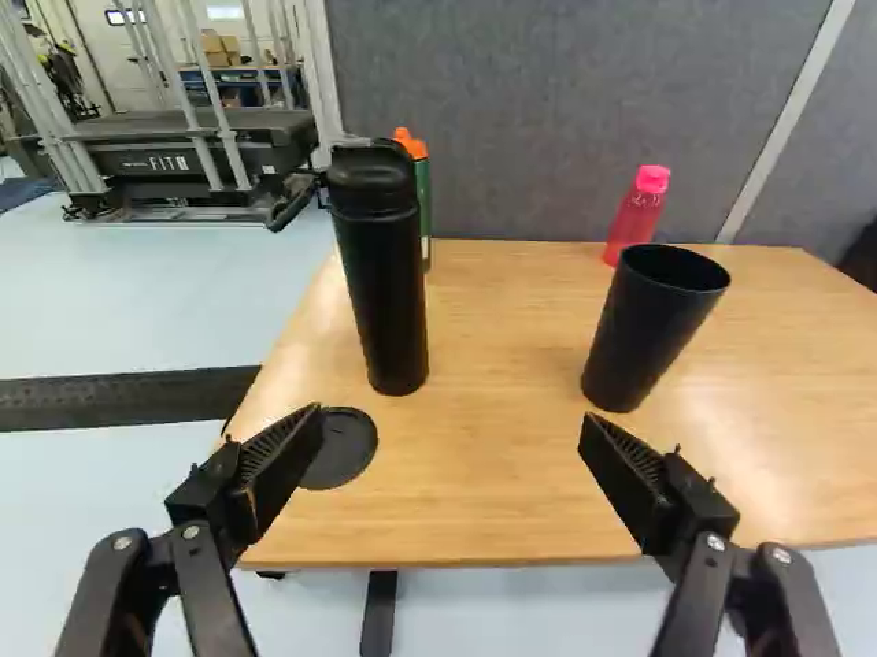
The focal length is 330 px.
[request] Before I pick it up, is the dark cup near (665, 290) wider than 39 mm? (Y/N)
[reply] Y
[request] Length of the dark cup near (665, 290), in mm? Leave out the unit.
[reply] 175
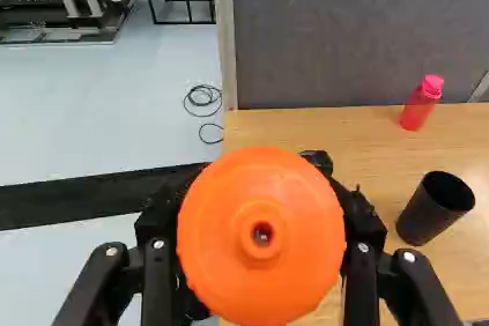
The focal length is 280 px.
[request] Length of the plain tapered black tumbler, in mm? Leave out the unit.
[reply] 170
